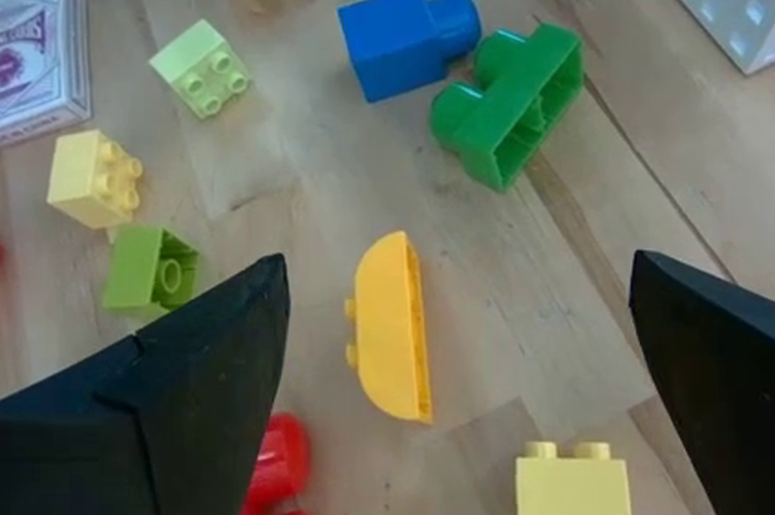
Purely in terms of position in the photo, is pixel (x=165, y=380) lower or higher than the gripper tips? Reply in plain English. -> In the photo, pixel (x=165, y=380) appears lower than the gripper tips.
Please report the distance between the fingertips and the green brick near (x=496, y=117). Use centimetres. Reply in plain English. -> Distance is 12.6 centimeters.
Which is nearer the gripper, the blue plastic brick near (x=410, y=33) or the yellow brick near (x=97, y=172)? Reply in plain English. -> The blue plastic brick is nearer.
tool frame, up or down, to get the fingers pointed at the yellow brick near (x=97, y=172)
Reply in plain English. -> It's down in the gripper's frame.
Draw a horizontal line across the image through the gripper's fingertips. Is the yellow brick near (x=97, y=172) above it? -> Yes.
